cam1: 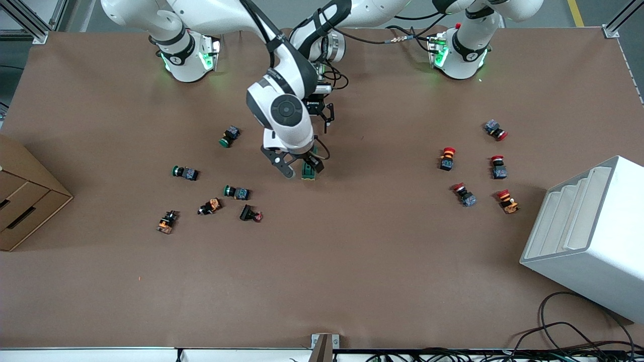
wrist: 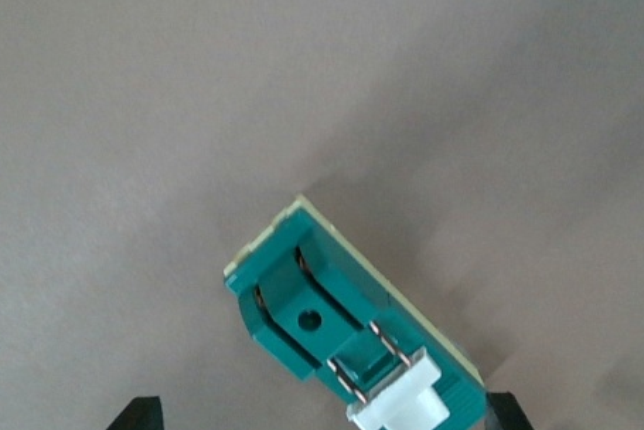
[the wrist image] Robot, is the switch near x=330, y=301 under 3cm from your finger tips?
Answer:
nope
